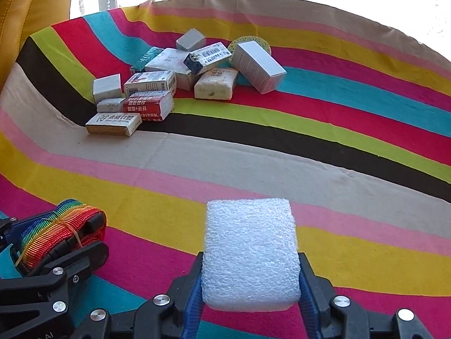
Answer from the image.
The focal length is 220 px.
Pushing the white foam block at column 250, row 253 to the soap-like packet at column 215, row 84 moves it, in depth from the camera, farther
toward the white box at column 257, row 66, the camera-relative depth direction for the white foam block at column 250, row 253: farther
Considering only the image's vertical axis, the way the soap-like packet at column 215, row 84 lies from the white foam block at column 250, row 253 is up.
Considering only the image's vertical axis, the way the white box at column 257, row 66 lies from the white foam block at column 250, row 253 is up.
